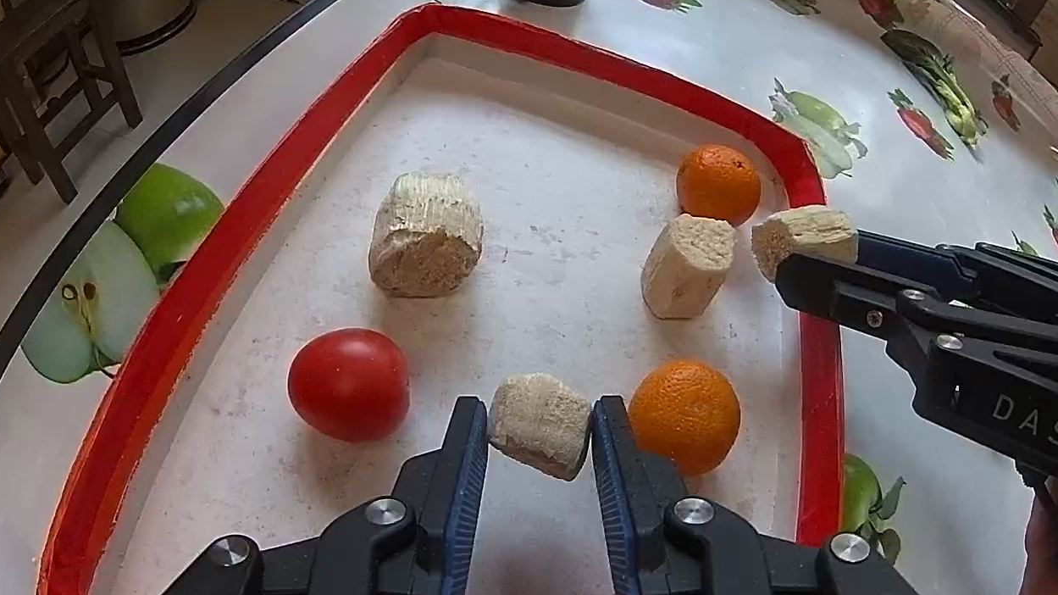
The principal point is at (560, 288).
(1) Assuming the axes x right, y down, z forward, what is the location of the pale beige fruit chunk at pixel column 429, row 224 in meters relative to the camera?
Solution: (-0.032, -0.016, 0.151)
